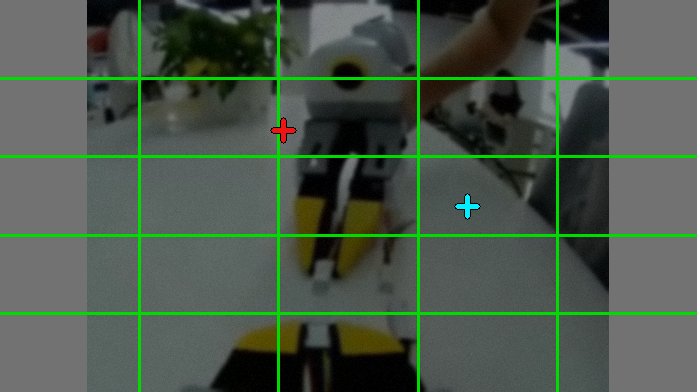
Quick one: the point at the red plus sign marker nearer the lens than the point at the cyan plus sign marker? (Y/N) N
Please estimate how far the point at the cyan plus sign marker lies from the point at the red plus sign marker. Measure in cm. 43.0 cm
